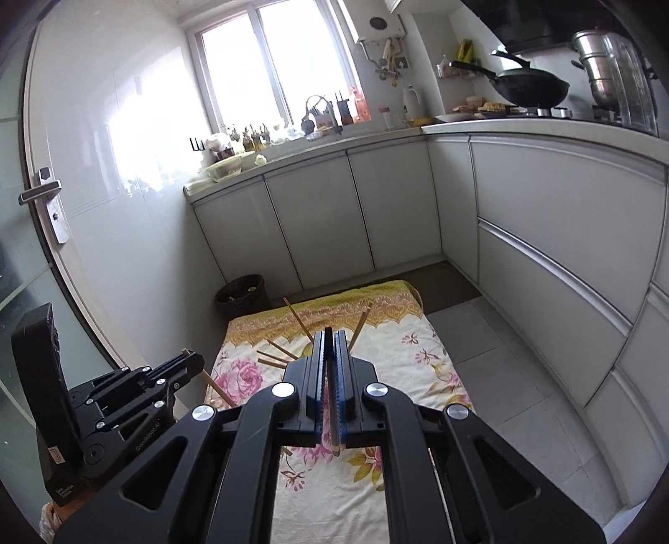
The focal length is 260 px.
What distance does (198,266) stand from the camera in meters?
1.099

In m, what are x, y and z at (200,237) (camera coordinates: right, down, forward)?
(-0.652, -0.203, 1.181)

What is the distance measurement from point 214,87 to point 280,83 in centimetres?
50.9

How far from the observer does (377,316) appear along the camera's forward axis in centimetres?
70.2

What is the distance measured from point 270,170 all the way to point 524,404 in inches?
53.94

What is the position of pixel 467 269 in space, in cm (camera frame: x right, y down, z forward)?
(64.8, -3.8, 109.2)

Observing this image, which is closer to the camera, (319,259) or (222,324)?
(222,324)

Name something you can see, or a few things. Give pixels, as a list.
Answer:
- thin black chopstick (333,423)
- glass door (46,218)

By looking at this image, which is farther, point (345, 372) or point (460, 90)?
point (460, 90)

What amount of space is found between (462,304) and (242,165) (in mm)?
1374

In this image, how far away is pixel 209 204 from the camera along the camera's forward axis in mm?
1146

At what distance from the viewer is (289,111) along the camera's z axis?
5.014 ft

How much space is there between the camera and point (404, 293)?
29.62 inches

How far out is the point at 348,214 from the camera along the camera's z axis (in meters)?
1.227

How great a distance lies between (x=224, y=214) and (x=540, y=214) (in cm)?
128.6

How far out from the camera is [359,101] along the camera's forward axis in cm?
143.3

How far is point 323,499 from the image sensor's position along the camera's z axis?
1.026 ft

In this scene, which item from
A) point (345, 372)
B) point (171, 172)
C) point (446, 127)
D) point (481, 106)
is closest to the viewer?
point (345, 372)
